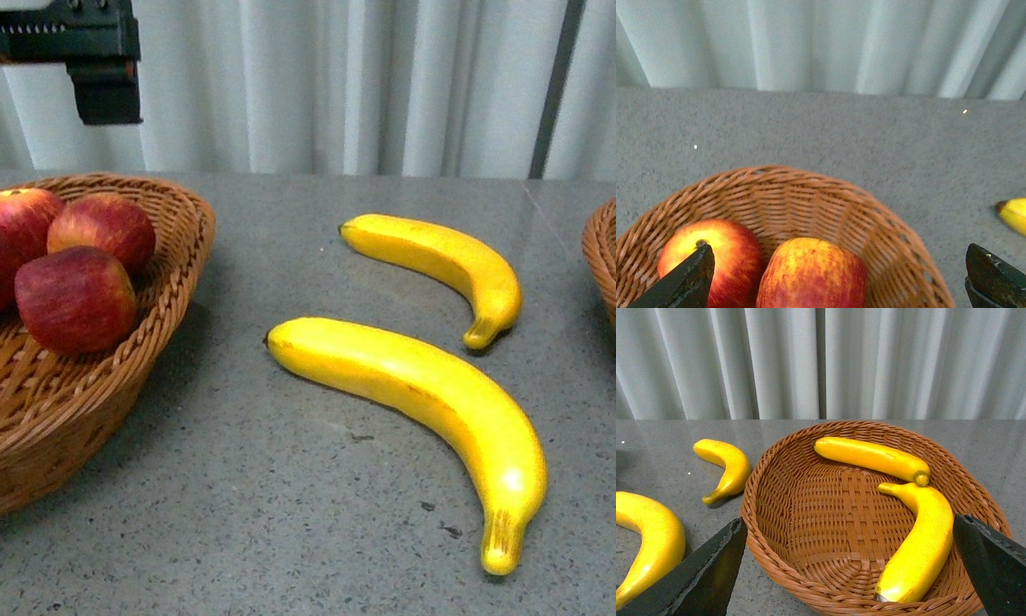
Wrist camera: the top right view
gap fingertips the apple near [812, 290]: 8.3 centimetres
